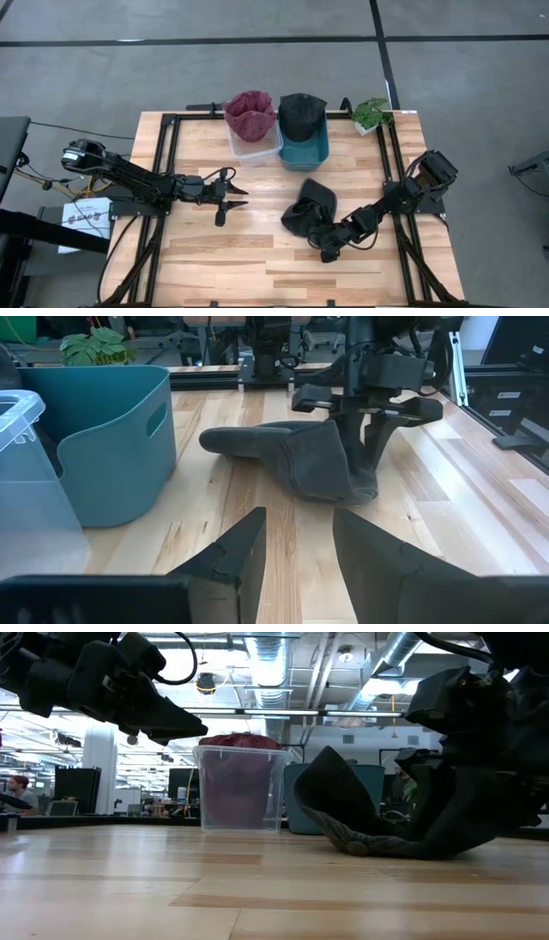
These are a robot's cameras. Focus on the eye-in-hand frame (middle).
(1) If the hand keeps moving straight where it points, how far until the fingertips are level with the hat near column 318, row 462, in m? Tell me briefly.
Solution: Something like 0.156 m.
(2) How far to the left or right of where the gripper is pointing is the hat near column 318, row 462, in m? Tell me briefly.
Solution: Something like 0.029 m to the right.
